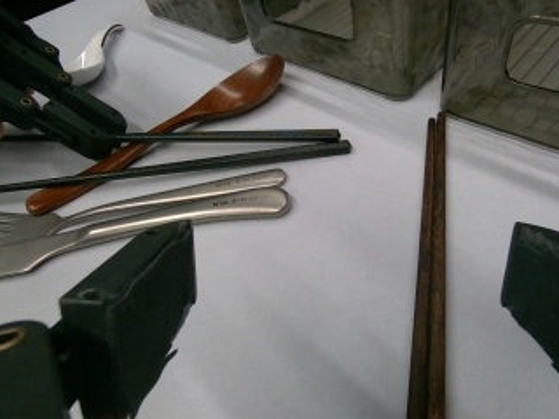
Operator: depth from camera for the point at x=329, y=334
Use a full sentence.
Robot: The distance from the camera to the point at x=329, y=334 is 14.7 cm.
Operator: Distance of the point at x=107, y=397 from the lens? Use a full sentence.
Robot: The camera sees the point at x=107, y=397 at a depth of 6.4 cm.
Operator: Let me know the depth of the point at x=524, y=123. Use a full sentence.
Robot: The depth of the point at x=524, y=123 is 17.9 cm.
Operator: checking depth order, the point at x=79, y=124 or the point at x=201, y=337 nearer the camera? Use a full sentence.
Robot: Between the point at x=79, y=124 and the point at x=201, y=337, the one more in the foreground is the point at x=201, y=337.
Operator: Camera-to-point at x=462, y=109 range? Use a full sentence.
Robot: From the viewpoint of this photo, the point at x=462, y=109 is 20.1 cm away.
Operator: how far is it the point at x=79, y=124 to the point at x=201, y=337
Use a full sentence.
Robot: The 3D distance between the point at x=79, y=124 and the point at x=201, y=337 comes to 15.5 cm.
